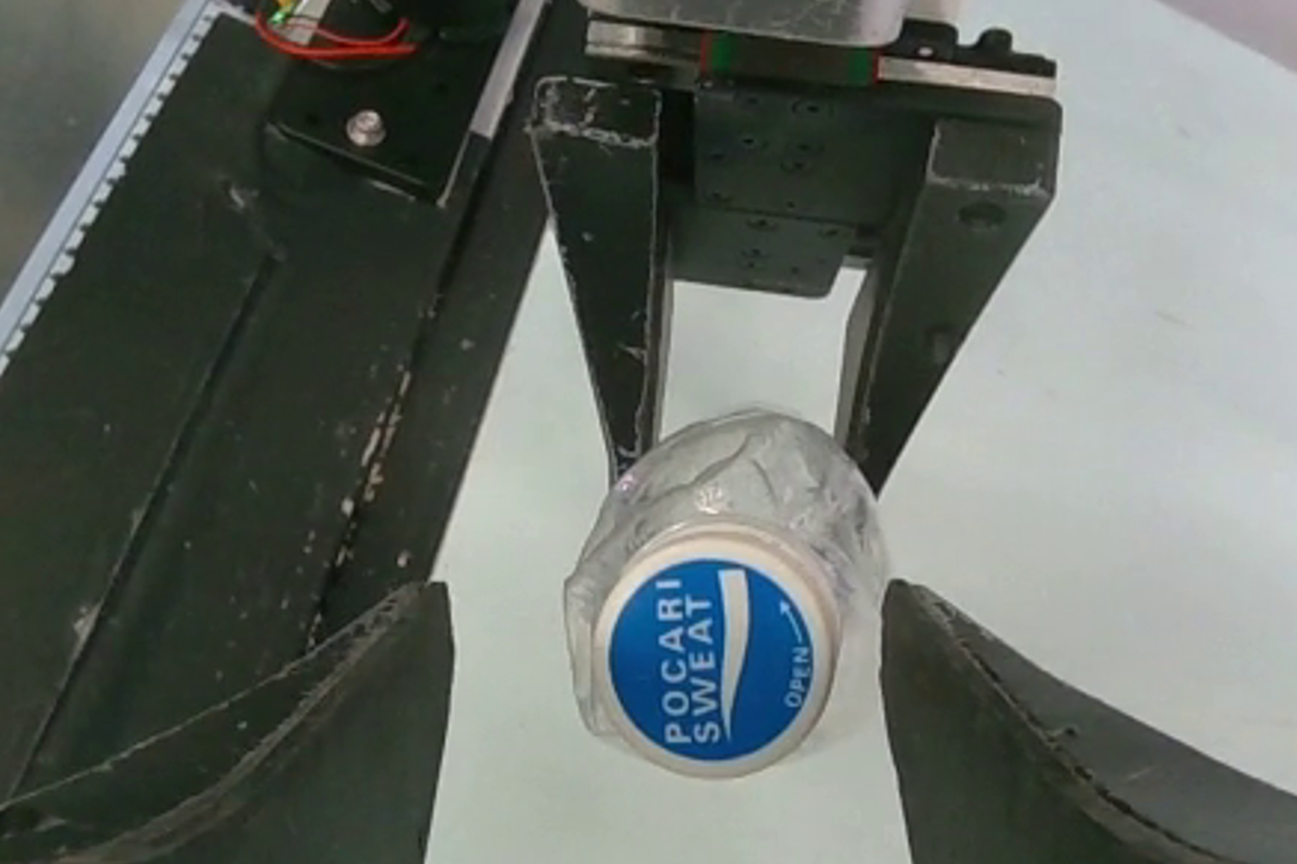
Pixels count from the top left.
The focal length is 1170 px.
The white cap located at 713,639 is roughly 3.0 centimeters across.
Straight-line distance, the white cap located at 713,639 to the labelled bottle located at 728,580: 0.8 centimeters.
